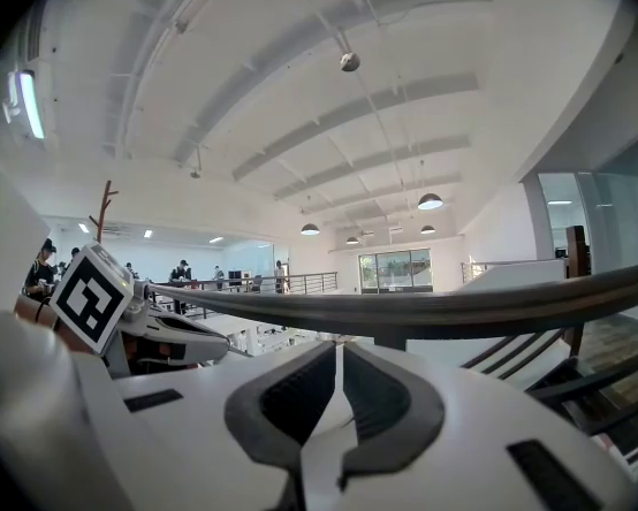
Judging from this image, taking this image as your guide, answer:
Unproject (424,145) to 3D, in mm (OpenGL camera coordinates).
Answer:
(2269, 2468, -3081)

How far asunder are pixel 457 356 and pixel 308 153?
4.446 m

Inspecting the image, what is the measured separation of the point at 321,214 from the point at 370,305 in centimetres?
611.7

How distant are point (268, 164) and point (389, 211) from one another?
160.99 inches

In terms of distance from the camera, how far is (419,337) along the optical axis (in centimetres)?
26.0

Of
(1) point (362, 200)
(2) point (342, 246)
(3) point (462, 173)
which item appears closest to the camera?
(3) point (462, 173)

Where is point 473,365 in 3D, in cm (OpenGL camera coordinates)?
(145.2, -106.1, -111.4)

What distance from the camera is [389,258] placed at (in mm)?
5719

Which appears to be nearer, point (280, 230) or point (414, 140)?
point (414, 140)

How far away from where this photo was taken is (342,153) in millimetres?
3674

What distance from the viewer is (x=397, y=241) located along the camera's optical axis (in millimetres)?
5698

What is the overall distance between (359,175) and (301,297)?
15.446ft

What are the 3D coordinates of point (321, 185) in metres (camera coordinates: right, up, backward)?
(0.062, 2.033, -4.907)

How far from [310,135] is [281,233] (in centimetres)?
328.5

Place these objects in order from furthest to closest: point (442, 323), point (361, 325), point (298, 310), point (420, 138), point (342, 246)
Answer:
point (342, 246), point (420, 138), point (298, 310), point (361, 325), point (442, 323)

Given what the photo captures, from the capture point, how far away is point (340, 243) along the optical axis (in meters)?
6.301

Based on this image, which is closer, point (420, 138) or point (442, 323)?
point (442, 323)

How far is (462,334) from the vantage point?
0.218 m

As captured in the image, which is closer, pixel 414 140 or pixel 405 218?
pixel 414 140

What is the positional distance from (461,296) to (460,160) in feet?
16.227

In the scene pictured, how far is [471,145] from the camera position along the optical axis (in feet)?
8.112

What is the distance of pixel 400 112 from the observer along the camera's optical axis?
235.6cm

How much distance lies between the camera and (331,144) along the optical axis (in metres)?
3.416
